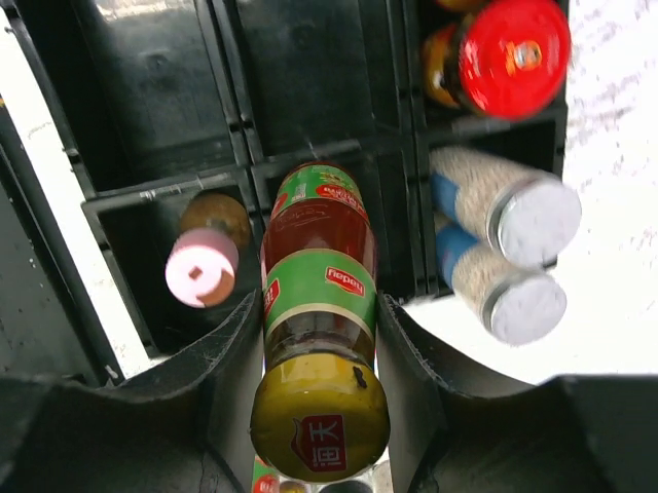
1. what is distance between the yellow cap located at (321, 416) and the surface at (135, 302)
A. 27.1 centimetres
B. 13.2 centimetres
A
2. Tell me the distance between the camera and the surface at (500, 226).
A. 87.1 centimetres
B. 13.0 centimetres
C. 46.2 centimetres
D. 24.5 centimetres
D
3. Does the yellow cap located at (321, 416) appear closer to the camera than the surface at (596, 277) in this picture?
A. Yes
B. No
A
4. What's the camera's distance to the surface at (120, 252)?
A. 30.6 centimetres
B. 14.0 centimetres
A
